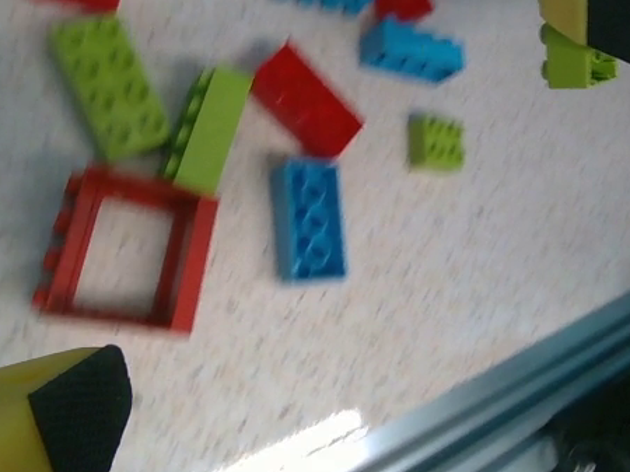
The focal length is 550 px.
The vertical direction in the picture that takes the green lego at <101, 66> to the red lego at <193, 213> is down.
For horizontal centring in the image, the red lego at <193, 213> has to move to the right.
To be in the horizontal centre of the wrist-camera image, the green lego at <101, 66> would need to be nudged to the right.
